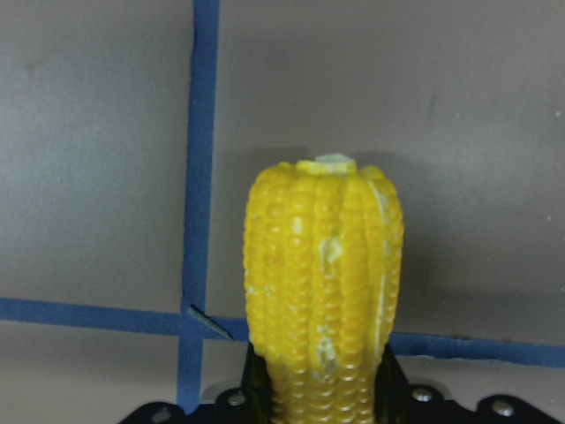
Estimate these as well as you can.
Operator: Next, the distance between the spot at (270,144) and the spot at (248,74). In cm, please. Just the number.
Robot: 2.7
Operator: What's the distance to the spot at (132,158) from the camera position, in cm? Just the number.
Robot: 16.0
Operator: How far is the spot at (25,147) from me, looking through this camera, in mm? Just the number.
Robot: 160
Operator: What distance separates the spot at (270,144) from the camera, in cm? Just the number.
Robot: 15.8
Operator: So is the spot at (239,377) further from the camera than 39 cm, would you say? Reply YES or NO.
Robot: NO
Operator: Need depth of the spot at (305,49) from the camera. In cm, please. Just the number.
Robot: 15.1
